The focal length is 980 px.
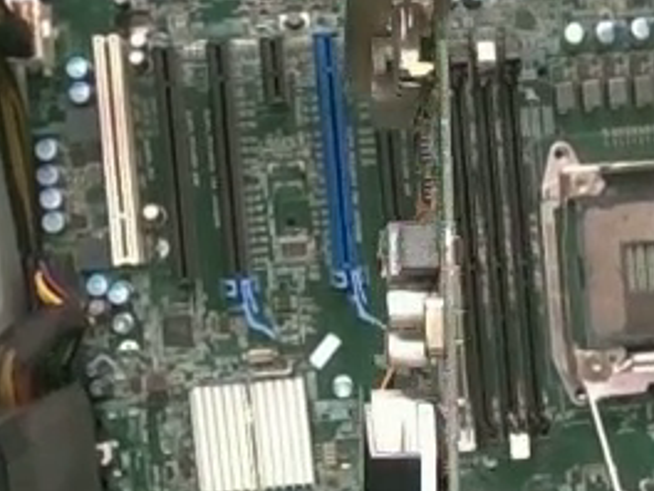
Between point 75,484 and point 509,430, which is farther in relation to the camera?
point 509,430

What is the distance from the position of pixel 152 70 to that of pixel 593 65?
17.0cm

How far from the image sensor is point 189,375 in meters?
0.377

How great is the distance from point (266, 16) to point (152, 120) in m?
0.059

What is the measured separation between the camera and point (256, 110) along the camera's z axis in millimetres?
376

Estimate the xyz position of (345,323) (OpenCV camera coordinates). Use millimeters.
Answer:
(7, 30, 377)

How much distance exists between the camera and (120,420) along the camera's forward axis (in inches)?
14.85

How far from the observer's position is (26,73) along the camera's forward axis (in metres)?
0.374

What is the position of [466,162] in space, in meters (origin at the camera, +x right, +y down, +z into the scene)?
(0.054, -0.032, 0.374)

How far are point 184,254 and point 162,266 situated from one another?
1.1 centimetres

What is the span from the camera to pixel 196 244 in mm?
376

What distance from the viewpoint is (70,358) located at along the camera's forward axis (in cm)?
34.2

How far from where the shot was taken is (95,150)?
37.4 cm

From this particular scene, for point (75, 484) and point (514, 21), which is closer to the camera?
point (75, 484)

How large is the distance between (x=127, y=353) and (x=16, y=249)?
0.057 metres

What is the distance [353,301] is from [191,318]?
0.204ft

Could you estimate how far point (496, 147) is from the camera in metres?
0.374

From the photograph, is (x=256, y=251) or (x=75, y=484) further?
(x=256, y=251)

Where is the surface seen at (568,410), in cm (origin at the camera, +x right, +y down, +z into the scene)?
(9.4, 6.4, 37.7)

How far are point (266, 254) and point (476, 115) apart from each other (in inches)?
3.81

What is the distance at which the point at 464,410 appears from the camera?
0.372 m
